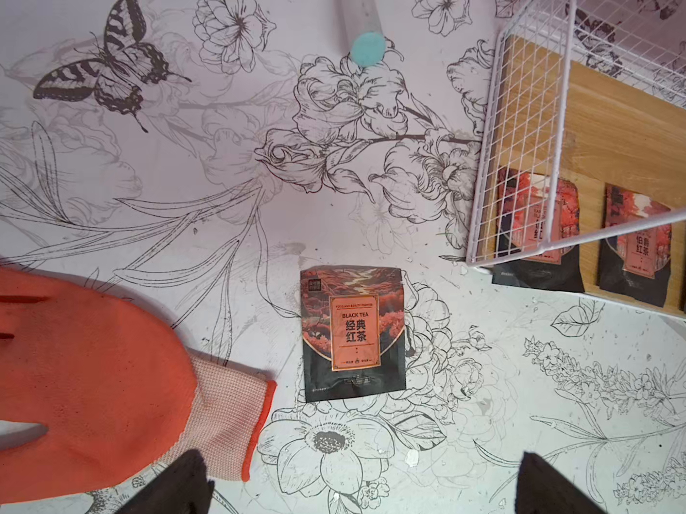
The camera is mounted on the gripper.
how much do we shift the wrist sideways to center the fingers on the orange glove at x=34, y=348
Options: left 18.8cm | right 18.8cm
left 18.8cm
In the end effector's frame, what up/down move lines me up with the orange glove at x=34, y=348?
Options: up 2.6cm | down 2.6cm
down 2.6cm
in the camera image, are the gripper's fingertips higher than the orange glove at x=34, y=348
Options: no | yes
no
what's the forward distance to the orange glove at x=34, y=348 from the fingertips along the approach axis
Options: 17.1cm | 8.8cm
8.8cm
